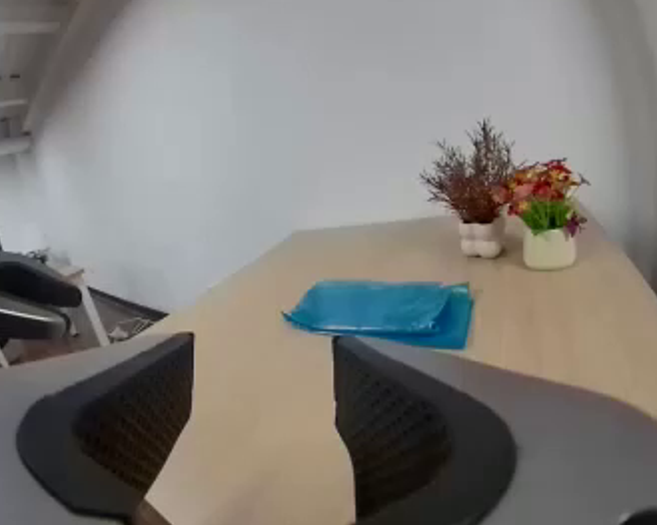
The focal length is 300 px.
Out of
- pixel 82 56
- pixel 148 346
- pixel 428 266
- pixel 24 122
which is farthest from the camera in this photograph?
pixel 24 122

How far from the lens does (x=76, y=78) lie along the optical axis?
1539 mm

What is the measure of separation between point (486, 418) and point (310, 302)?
596 mm

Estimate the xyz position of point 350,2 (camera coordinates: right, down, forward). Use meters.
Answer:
(0.116, -0.837, 0.770)

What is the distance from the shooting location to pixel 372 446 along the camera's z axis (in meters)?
0.098

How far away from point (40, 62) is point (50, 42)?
0.433 metres

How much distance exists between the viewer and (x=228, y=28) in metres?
0.956

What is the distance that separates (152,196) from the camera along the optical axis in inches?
65.02

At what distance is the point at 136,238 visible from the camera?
1.957 metres

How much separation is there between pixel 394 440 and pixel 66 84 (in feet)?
10.092

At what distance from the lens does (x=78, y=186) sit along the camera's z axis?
215.0cm

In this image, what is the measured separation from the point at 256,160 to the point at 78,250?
9.676 feet

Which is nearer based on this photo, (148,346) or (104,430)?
(104,430)

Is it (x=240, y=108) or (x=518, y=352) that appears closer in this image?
(x=518, y=352)

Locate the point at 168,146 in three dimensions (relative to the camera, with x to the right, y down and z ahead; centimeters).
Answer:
(-87.1, -61.2, 140.6)

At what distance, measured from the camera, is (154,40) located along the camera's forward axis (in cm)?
111.3

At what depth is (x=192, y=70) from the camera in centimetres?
112.0

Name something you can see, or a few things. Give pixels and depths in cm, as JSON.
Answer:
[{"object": "blue bag", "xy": [380, 312], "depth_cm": 56.1}]
